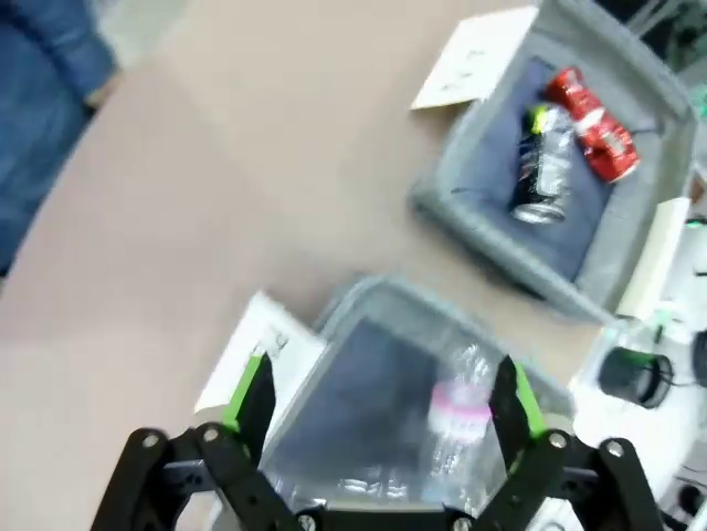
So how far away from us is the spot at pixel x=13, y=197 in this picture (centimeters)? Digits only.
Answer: 35.0
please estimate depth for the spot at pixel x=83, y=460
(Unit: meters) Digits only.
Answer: 0.345
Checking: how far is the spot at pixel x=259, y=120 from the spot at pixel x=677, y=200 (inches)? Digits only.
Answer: 16.5
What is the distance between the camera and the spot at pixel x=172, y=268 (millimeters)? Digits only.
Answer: 360
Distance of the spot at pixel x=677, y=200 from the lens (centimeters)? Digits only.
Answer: 28.8
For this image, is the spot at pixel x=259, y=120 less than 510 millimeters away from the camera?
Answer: yes
